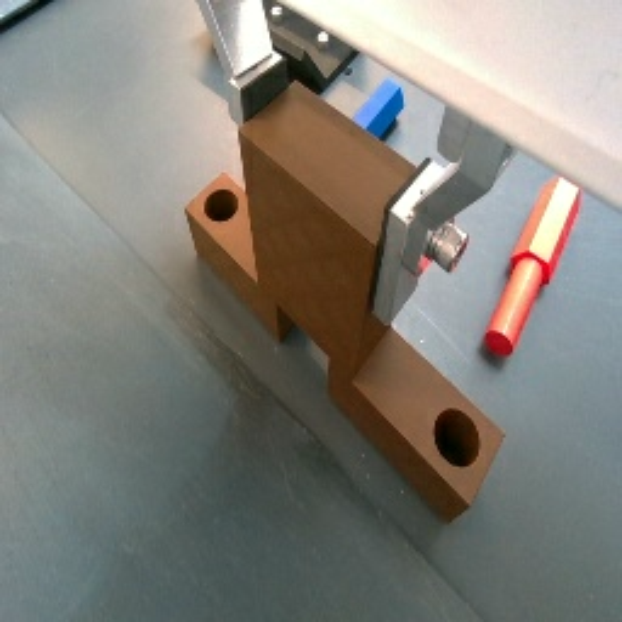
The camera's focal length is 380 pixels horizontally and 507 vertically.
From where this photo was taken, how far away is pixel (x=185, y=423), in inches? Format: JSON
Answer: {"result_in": 5.8}
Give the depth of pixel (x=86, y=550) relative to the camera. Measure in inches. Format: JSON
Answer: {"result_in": 3.9}
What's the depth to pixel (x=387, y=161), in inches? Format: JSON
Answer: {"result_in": 5.0}
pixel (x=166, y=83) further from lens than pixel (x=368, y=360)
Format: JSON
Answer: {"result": true}
